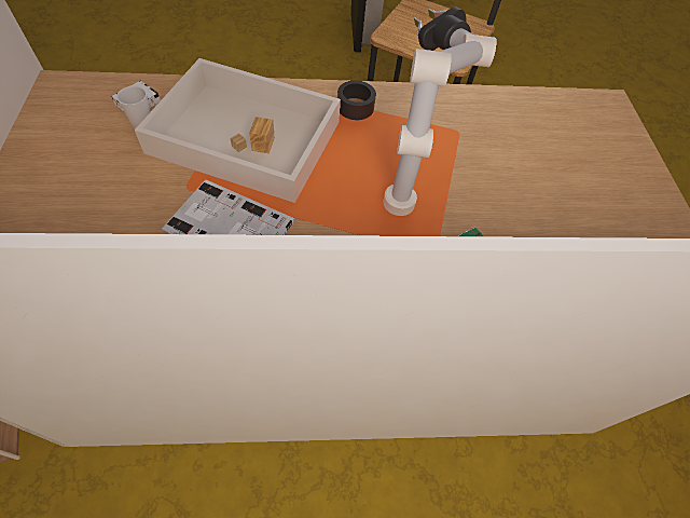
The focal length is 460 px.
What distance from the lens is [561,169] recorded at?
1.190 m

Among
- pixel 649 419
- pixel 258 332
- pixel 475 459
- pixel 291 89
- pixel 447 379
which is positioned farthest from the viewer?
pixel 649 419

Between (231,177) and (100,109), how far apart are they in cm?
43.6

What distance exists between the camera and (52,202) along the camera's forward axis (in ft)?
3.373

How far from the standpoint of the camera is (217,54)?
251.6 centimetres

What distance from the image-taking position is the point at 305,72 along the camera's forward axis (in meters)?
2.482

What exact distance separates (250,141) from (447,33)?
0.513 metres

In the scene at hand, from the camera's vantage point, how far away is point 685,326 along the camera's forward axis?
77.6cm

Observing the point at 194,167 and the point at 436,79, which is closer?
the point at 436,79

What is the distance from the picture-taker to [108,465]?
4.610ft

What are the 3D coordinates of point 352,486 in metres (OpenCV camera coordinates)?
(0.022, 0.704, 1.420)

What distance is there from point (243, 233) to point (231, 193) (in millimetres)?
119

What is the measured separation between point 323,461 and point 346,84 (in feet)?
3.726

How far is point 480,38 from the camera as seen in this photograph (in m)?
0.940

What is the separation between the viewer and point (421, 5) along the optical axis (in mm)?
2064

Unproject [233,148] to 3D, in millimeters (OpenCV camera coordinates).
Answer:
(-280, -277, 1148)

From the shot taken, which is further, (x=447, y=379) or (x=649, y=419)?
(x=649, y=419)
